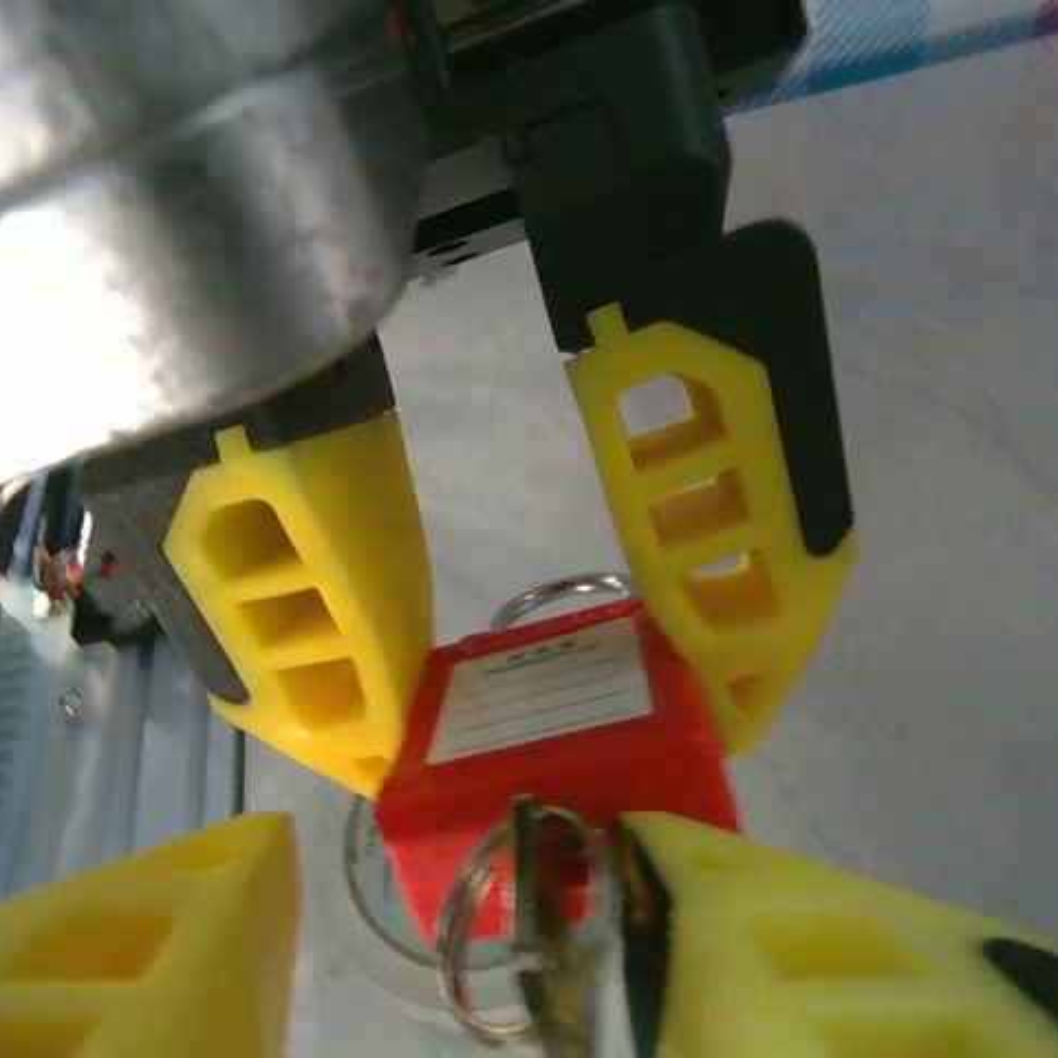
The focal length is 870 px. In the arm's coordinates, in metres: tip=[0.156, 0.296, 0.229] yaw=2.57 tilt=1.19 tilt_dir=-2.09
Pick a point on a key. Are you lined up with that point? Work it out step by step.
Key: pixel (554, 948)
Spot straight below the gripper: (458, 861)
Gap right in the image: about 0.009 m
Gap up in the image: about -0.011 m
Image right, in the arm's axes = (cos(yaw), sin(yaw)) = (cos(2.57), sin(2.57)) = (-0.841, 0.541)
Image up, in the arm's axes = (-sin(yaw), cos(yaw)) = (-0.541, -0.841)
Move = gap right * image right + gap up * image up = 0.009 * (-0.841, 0.541) + (-0.011) * (-0.541, -0.841) = (-0.002, 0.014) m
Target = tip + move = (0.156, 0.296) + (-0.002, 0.014) = (0.154, 0.310) m
Distance to move = sqrt((-0.002)^2 + 0.014^2) = 0.014 m
Lined up (within 0.02 m)? 0.014 < 0.02, so yes
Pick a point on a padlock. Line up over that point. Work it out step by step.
Padlock: pixel (554, 739)
Spot straight below the gripper: (458, 861)
Gap right in the image: about 0.012 m
Gap up in the image: about 0.011 m
Image right, in the arm's axes = (cos(yaw), sin(yaw)) = (cos(2.57), sin(2.57)) = (-0.841, 0.541)
Image up, in the arm's axes = (-sin(yaw), cos(yaw)) = (-0.541, -0.841)
Move = gap right * image right + gap up * image up = 0.012 * (-0.841, 0.541) + 0.011 * (-0.541, -0.841) = (-0.016, -0.003) m
Target = tip + move = (0.156, 0.296) + (-0.016, -0.003) = (0.140, 0.293) m
Distance to move = sqrt((-0.016)^2 + (-0.003)^2) = 0.016 m
Lined up before the move (within 0.02 m)? 0.016 < 0.02, so yes
